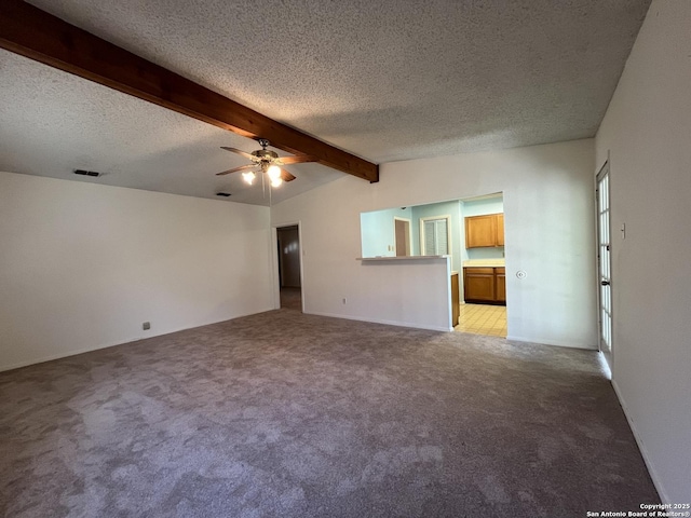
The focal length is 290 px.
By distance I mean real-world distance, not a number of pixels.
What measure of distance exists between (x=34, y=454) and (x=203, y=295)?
371 centimetres

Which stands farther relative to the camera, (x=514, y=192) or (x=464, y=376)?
(x=514, y=192)

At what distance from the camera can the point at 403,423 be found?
2.08m

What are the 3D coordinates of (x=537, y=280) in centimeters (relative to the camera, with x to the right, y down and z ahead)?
(244, 27, 367)

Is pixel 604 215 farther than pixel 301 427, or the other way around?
pixel 604 215

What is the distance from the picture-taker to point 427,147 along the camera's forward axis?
3879mm

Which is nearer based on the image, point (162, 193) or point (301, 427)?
point (301, 427)

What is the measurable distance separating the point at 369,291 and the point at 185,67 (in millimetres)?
4056

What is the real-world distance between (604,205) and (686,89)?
226 cm

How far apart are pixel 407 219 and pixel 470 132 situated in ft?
12.3

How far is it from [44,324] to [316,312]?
4.08m

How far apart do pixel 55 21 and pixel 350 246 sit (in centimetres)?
434

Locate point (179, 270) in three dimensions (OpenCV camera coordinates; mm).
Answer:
(-2985, 204, 5180)

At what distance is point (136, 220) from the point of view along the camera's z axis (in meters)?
4.68

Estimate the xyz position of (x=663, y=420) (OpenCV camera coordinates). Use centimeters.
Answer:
(154, 78, 139)

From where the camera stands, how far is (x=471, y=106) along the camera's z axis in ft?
8.71

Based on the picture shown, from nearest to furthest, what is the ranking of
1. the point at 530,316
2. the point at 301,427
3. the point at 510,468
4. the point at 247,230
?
the point at 510,468, the point at 301,427, the point at 530,316, the point at 247,230

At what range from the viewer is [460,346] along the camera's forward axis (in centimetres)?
365

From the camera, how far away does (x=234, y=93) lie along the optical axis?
248 cm

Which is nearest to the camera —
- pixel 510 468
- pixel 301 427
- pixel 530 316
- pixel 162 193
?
pixel 510 468

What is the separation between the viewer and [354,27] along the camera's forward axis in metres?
1.72

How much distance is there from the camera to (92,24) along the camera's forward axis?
172 centimetres

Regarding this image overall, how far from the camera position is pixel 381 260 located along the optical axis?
16.5 feet
